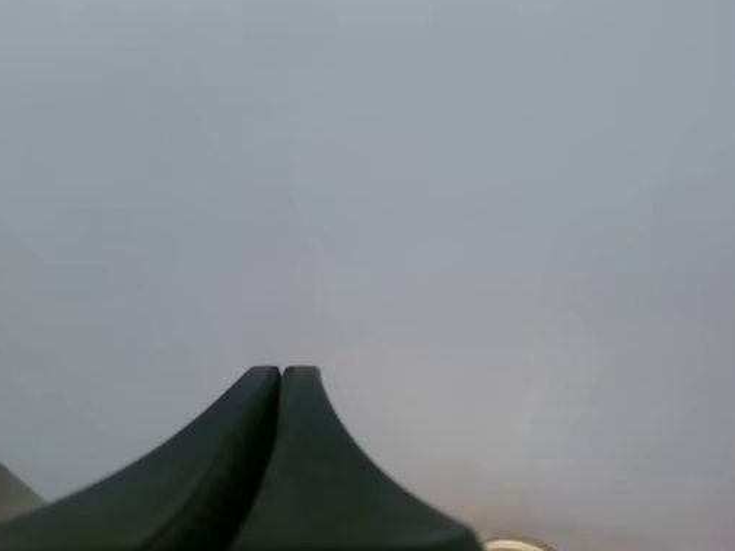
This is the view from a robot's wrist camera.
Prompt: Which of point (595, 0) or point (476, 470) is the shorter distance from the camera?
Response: Point (595, 0).

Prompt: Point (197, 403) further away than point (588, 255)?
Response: Yes.

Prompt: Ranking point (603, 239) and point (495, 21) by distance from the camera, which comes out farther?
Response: Point (603, 239).

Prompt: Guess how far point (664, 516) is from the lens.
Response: 14.3 in.

